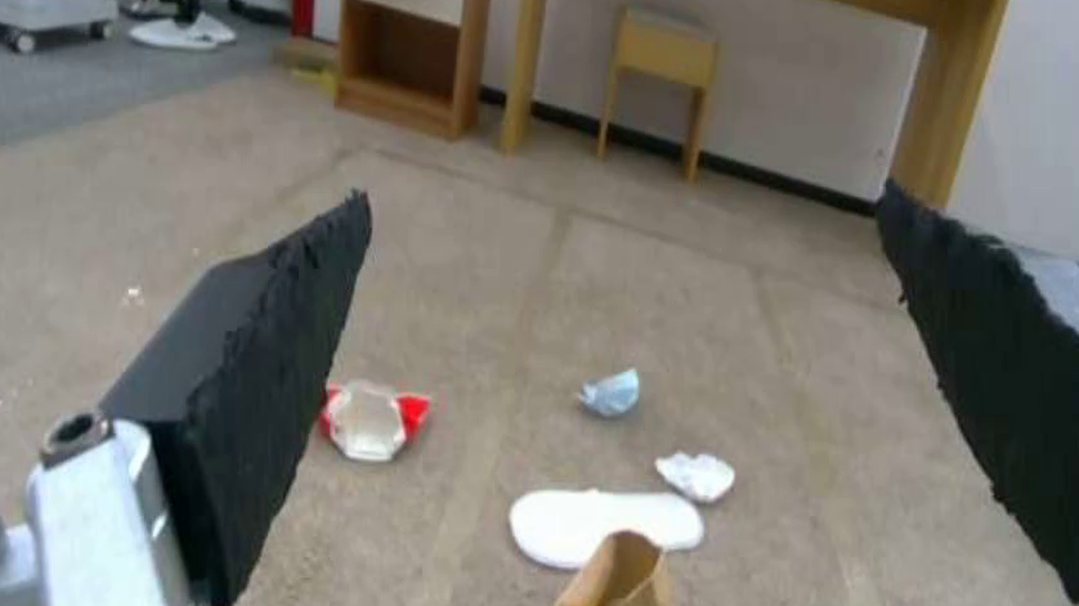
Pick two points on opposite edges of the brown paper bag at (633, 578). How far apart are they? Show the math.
True span ≈ 10.7 cm
Opposite edges: (574, 578), (668, 578)
Apparent span = 668 - 574 = 94 px
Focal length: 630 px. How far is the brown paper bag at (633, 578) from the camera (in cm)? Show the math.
Depth = focal length * true span / apparent span = 630 * 10.7 / 94 = 71.7 cm
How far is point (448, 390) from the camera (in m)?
1.02
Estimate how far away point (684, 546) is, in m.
0.85
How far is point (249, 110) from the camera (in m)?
1.85
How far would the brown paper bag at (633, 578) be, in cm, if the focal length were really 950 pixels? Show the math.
Depth = focal length * true span / apparent span = 950 * 10.7 / 94 = 108.1 cm
